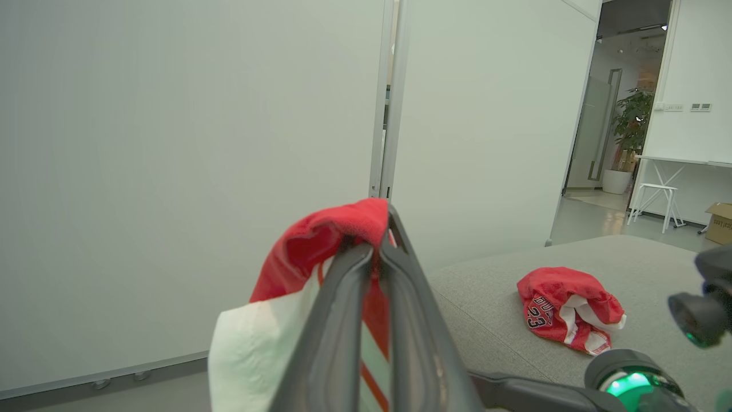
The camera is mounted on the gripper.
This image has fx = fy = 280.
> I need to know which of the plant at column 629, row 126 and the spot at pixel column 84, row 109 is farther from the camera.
The plant at column 629, row 126
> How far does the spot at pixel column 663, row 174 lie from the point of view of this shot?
10 feet
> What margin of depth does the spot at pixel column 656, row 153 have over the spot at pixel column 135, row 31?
8 feet
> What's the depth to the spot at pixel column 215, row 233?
2 feet
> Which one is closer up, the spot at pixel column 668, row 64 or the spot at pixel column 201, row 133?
The spot at pixel column 201, row 133
